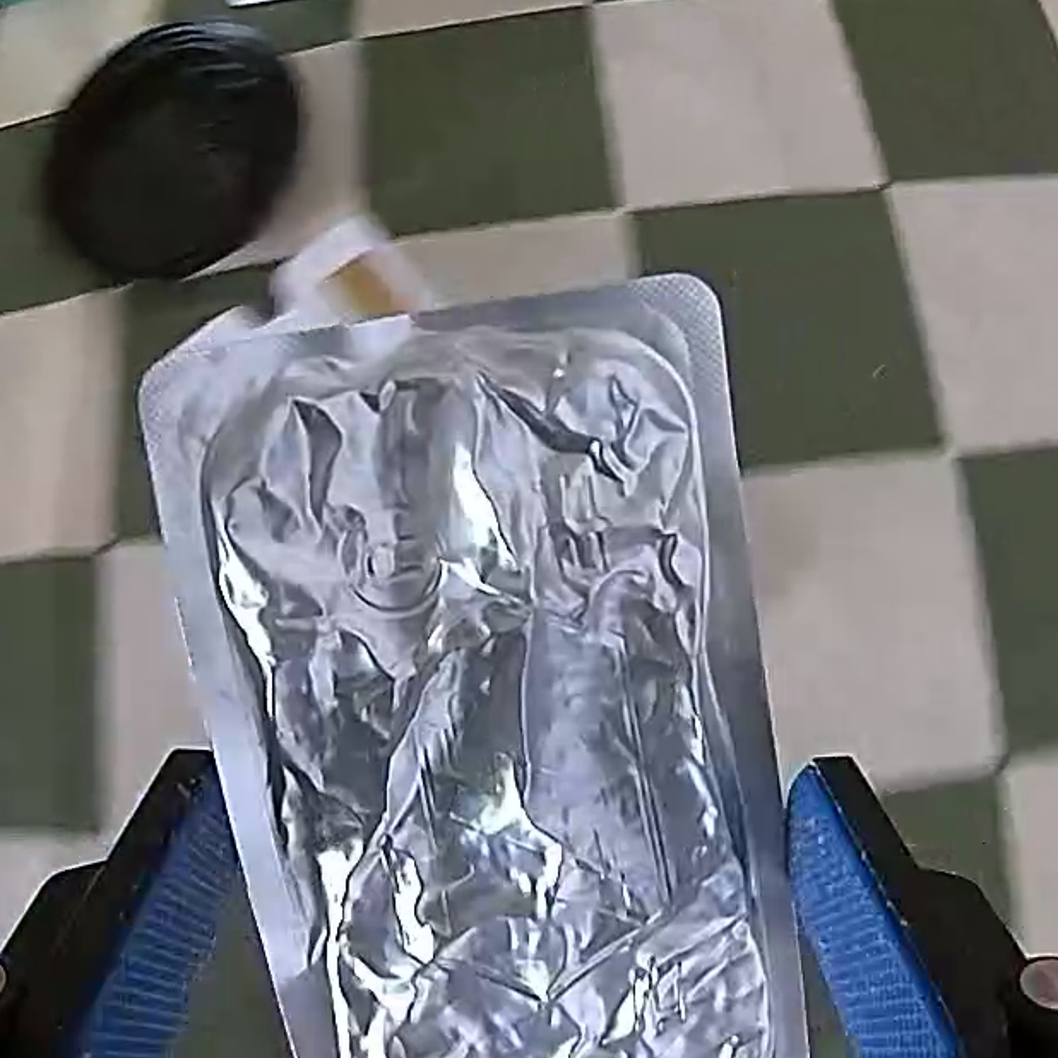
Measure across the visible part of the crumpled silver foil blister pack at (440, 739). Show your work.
True span ≈ 6.2 cm
Opposite edges: (218, 768), (767, 698)
Apparent span = √((767 - 218)² + (768 - 698)²) = 553 px
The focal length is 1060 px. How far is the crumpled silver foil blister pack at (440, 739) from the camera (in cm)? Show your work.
Distance = focal length × true span / apparent span = 1060 × 6.2 / 553 = 11.9 cm
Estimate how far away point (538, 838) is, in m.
0.11
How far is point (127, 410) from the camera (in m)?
0.31
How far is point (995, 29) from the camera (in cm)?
31.2
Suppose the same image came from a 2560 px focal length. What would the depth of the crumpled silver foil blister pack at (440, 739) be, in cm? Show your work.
Distance = focal length × true span / apparent span = 2560 × 6.2 / 553 = 28.7 cm
